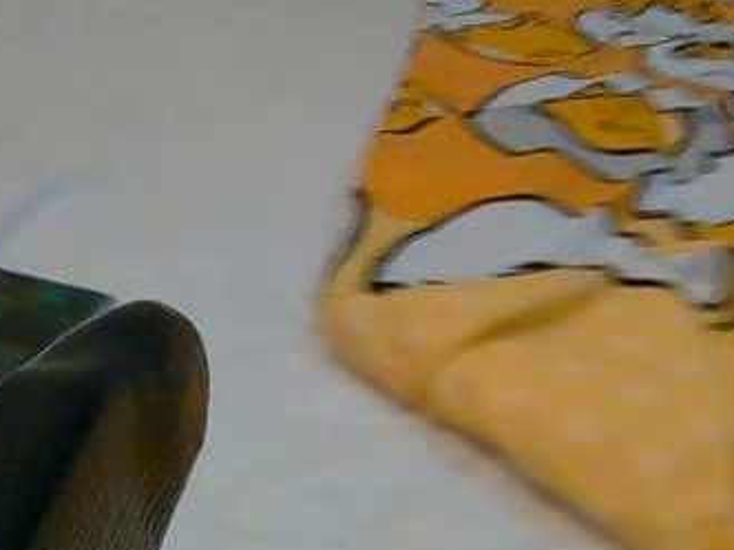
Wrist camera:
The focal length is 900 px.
camera to the spot at 540,115 distance pls
In mm, please.
about 607 mm

How far from the camera would you say the spot at 549,36 is? In mm, please.
about 803 mm

How much greater is the camera distance to the spot at 224,314 than to the spot at 456,464? In mm, please.
about 88 mm

How much distance lies between the spot at 224,314 and the spot at 540,115, point to point? In mm, please.
about 296 mm

Depth estimate for the spot at 542,332, please. In mm, please.
about 351 mm

